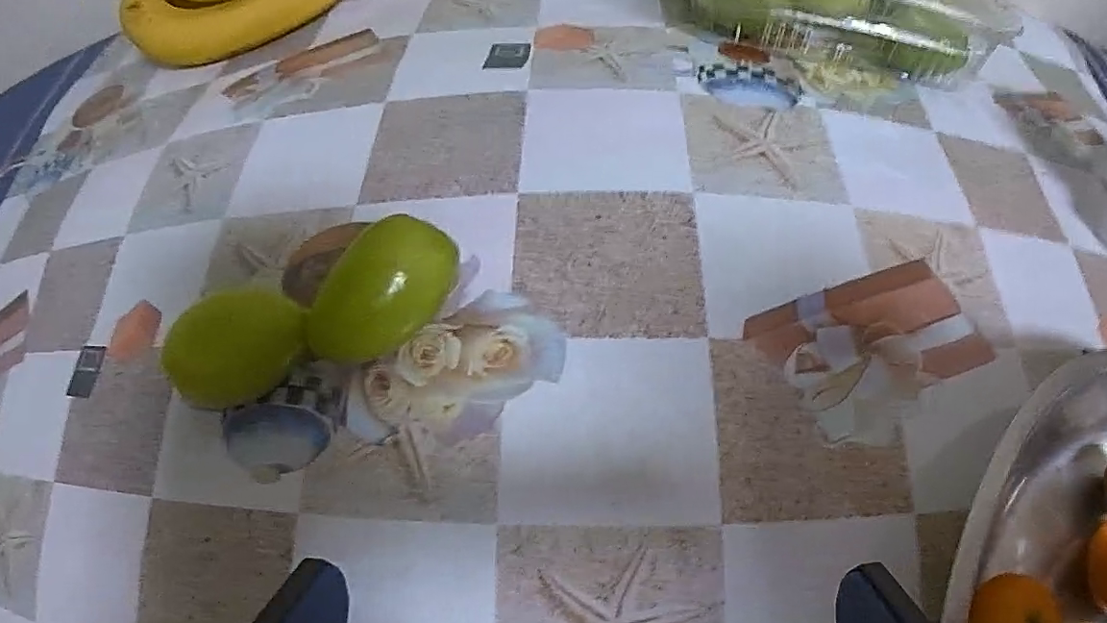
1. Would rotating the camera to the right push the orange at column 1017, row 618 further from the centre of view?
no
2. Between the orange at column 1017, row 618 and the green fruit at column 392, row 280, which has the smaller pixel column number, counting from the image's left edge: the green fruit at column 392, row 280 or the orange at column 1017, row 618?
the green fruit
